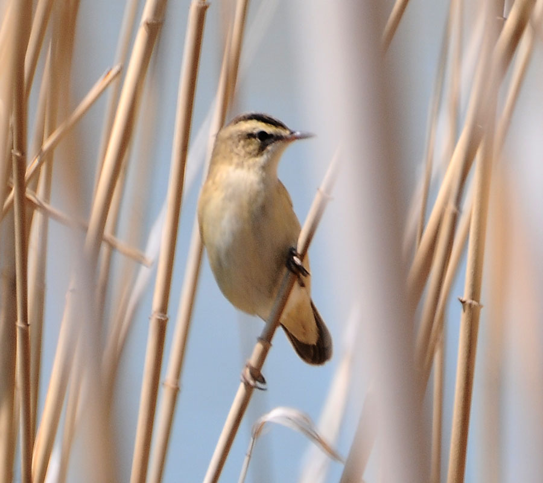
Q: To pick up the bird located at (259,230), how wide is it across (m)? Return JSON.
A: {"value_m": 0.04}
